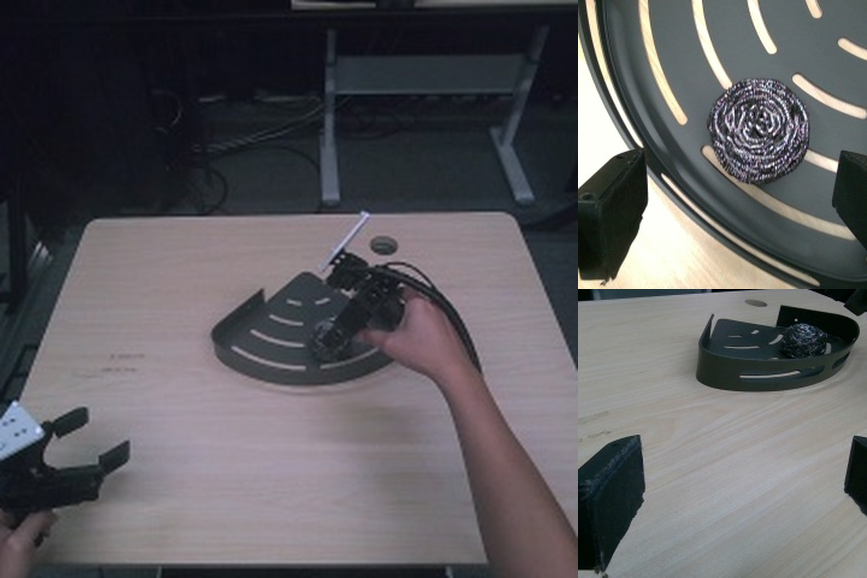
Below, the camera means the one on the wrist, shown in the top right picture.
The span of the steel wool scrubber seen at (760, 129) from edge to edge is 6 centimeters.
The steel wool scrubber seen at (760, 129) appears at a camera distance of 14 centimeters.
